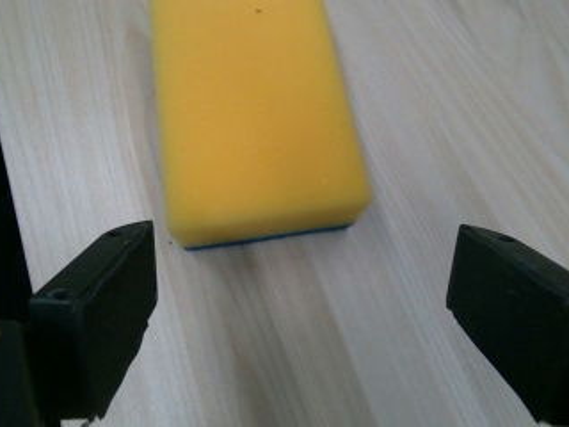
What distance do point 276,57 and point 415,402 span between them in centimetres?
13.9

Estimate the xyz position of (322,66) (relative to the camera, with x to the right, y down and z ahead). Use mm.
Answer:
(14, -55, 144)

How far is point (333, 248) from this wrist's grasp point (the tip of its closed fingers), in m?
0.05

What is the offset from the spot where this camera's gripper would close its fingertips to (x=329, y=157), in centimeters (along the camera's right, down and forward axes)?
(1.3, -2.6, 2.2)

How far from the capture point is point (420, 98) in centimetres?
18.4

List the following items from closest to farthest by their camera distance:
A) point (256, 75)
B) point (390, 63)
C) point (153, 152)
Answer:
point (256, 75), point (153, 152), point (390, 63)

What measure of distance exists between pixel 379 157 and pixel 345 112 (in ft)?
0.13

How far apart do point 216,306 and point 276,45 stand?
10.3cm

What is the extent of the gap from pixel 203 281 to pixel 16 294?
158 mm

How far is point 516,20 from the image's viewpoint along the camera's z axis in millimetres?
200

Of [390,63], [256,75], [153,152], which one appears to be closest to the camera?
[256,75]

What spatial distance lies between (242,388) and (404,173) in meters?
0.11

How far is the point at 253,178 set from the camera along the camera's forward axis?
5.14 inches

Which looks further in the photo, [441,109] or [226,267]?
[441,109]

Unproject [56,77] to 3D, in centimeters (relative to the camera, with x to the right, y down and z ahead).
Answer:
(-10.7, -6.4, 17.4)

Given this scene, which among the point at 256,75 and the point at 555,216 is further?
the point at 555,216

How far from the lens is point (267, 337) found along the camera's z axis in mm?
150

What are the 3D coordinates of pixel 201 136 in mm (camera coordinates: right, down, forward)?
(-29, -27, 134)

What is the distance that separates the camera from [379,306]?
15.6 centimetres

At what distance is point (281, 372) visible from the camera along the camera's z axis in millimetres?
146

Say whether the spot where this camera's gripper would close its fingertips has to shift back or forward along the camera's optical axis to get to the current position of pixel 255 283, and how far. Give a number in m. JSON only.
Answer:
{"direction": "forward", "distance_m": 0.042}

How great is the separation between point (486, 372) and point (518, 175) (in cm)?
8.6

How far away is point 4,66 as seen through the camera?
0.17 meters

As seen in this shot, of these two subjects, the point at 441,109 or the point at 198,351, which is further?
the point at 441,109

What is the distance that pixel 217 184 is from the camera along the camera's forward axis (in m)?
0.13

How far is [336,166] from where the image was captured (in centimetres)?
13.4

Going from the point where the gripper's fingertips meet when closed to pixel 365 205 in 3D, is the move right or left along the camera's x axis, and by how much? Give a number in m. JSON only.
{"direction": "right", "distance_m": 0.025}
